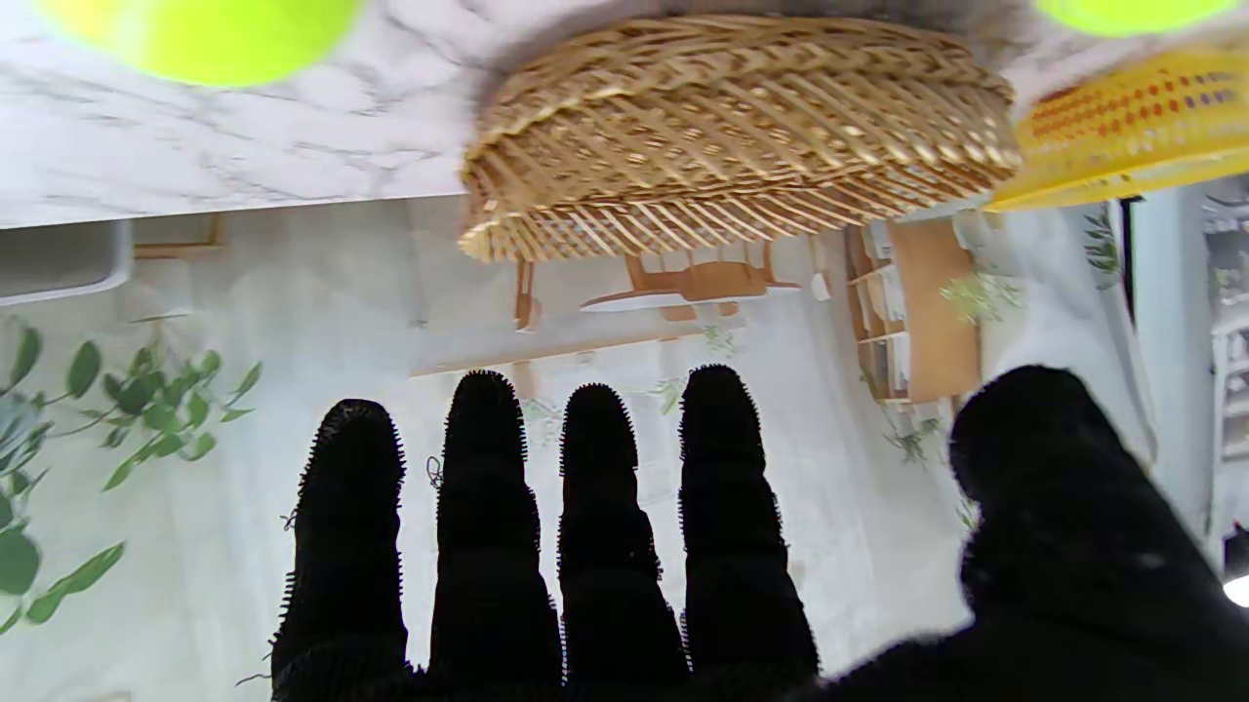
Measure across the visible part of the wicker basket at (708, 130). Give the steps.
Actual span: about 25.2 cm
Edges: (467, 152), (1010, 103)
Span in pixels = sqrt((1010 - 467)^2 + (152 - 103)^2) = 545 px
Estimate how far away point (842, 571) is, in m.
0.84
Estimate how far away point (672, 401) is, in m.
0.75
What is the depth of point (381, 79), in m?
0.23
